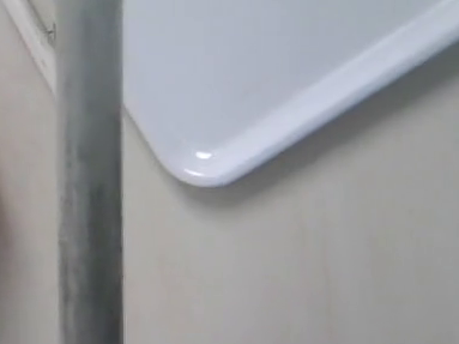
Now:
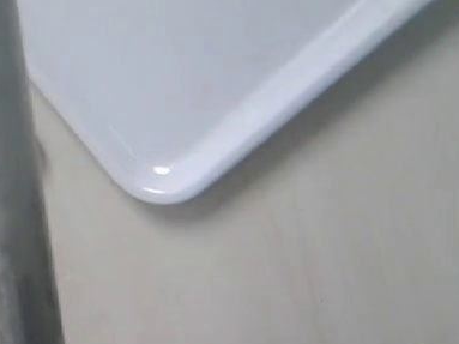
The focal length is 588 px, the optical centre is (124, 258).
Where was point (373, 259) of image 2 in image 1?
[388, 261]
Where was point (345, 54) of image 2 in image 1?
[389, 67]
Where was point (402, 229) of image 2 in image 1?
[419, 236]
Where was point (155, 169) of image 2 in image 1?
[197, 153]
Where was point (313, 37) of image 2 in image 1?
[361, 48]
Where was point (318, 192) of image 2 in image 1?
[346, 192]
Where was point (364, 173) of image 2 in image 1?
[391, 179]
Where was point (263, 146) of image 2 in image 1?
[300, 144]
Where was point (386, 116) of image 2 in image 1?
[419, 129]
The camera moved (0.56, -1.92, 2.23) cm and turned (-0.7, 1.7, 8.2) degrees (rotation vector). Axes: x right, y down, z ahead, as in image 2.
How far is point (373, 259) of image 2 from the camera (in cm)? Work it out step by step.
In image 1: (388, 261)
Lens distortion: small
Without the rotation = (388, 261) rotated by (0.7, -1.7, -8.2) degrees = (365, 218)
Parallax in y = 218 - 259 = -41 px
Pixels from centre = 218 - 258 = -40 px
Depth = (focal length * move down - pixels from centre * move ahead) / parallax = (588 * (-1.92) - (-40) * 2.23) / (-41) = (-1128.96 - (-89.2)) / (-41) = -1039.76 / (-41) = 25.4 cm
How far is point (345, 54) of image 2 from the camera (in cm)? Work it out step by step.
In image 1: (389, 67)
Lens distortion: small
Without the rotation = (389, 67) rotated by (0.7, -1.7, -8.2) degrees = (339, 27)
Parallax in y = 27 - 54 = -27 px
Pixels from centre = 27 - 258 = -231 px
Depth = (focal length * move down - pixels from centre * move ahead) / parallax = (588 * (-1.92) - (-231) * 2.23) / (-27) = (-1128.96 - (-515.13)) / (-27) = -613.83 / (-27) = 22.7 cm
